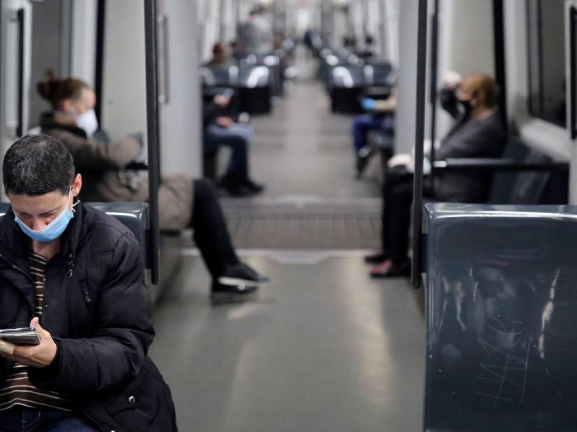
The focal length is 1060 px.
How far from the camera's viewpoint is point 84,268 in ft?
8.33

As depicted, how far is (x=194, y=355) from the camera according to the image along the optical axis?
4806 mm

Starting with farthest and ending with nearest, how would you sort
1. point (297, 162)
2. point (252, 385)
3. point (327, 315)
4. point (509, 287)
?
point (297, 162), point (327, 315), point (252, 385), point (509, 287)

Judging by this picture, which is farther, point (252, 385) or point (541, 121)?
point (541, 121)

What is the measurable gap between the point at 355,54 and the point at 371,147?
33.5ft

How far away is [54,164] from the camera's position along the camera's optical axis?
2442 mm

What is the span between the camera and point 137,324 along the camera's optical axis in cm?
258

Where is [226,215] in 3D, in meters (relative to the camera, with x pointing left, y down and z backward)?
(0.50, -0.01, -8.38)

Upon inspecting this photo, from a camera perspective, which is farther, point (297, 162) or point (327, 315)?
point (297, 162)

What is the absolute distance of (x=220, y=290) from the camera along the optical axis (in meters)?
5.83

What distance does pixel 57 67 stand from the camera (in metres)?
6.24

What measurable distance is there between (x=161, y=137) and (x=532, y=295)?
383 cm

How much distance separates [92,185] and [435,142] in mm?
2461

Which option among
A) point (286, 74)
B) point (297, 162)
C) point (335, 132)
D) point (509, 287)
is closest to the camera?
point (509, 287)

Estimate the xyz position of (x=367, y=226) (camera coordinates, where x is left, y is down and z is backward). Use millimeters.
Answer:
(-591, 77, -7895)

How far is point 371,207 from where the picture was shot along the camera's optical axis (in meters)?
8.72

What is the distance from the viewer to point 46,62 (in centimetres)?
621

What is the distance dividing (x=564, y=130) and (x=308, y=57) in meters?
33.0

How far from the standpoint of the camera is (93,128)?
223 inches

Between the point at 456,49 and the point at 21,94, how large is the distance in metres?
2.99

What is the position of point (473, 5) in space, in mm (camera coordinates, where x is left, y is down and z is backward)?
(-1216, -1387, -6969)

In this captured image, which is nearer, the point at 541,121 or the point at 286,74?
the point at 541,121

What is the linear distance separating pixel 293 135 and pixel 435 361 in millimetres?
11660
